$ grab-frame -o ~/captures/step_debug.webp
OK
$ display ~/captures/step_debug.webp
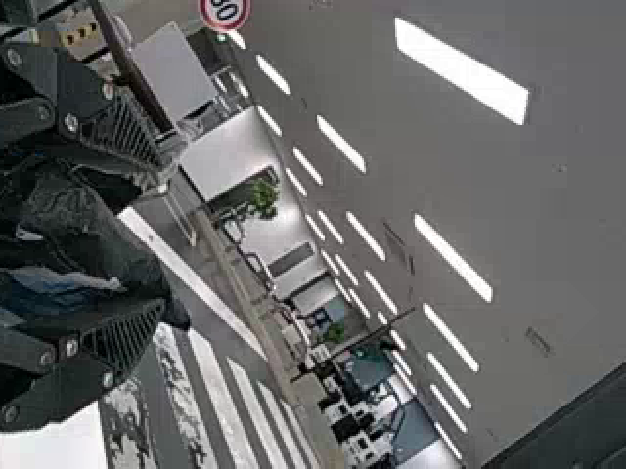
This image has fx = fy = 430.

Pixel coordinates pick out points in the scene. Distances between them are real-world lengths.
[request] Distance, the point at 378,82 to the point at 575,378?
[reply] They're about 3.21 metres apart.
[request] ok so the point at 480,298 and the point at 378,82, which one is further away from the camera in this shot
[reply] The point at 480,298, it's more distant.
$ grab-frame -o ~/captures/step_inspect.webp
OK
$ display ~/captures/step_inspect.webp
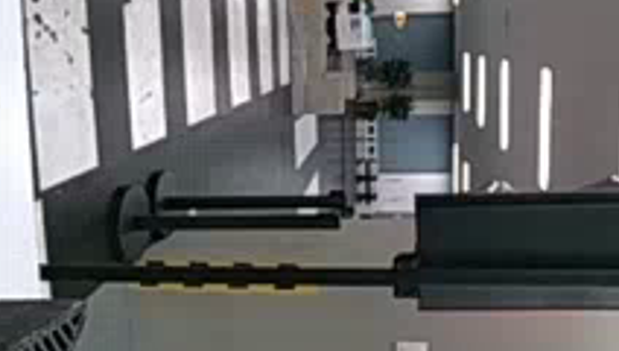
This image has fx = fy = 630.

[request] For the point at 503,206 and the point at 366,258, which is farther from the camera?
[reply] the point at 366,258
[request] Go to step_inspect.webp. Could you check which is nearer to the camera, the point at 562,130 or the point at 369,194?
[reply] It's the point at 562,130.
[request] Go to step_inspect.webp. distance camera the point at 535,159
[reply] Roughly 6.61 metres.
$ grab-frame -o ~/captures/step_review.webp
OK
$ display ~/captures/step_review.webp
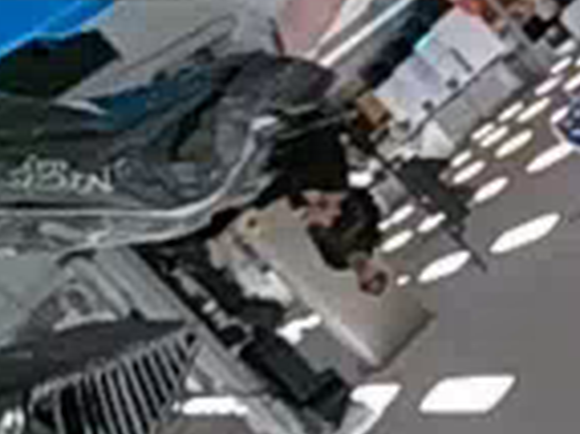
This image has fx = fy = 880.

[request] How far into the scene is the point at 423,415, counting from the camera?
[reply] Estimated at 5.51 metres.
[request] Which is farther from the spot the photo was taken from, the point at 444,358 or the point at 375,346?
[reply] The point at 375,346 is deeper.
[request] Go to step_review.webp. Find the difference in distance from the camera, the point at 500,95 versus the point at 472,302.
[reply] I'd say 3.39 metres.
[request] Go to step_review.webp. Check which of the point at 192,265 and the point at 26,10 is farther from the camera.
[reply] The more distant is the point at 192,265.
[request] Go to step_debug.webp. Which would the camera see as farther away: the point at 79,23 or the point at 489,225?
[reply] The point at 79,23, I'd say.
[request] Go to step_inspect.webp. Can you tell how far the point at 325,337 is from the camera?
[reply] 2.61 metres, roughly.
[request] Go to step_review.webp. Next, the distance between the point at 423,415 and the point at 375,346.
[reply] approx 1.57 metres
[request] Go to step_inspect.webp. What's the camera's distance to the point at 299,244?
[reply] It's roughly 2.86 metres from the lens.
